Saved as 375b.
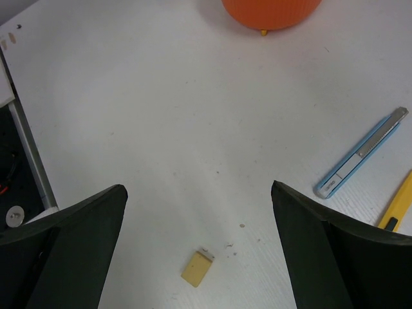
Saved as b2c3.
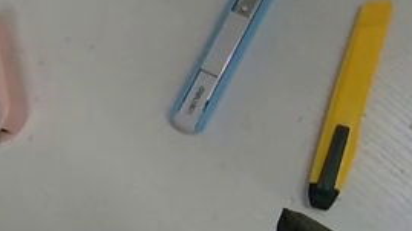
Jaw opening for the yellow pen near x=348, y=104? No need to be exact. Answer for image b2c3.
16 mm
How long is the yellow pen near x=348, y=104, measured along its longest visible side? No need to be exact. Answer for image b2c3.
101 mm
